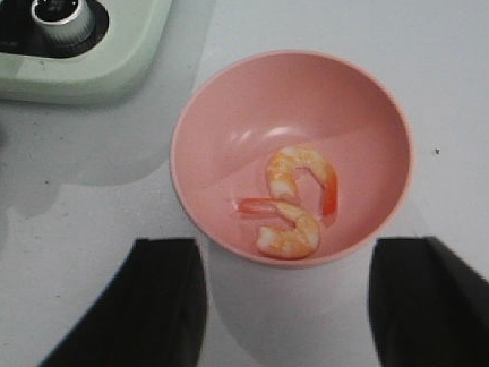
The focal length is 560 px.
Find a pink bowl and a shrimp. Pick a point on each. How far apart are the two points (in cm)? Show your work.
Pink bowl: pixel (275, 100), depth ~ 35.6 cm
Shrimp: pixel (296, 244), depth ~ 31.7 cm
Difference across the image ~ 8.5 cm
Depth difference = 35.6 - 31.7 = 3.9 cm
Total distance = sqrt(difference across the image**2 + depth difference**2) = sqrt(8.5**2 + 3.9**2) = 9.4 cm
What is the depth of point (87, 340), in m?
0.08
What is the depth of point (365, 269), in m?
0.33
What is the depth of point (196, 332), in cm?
10.5
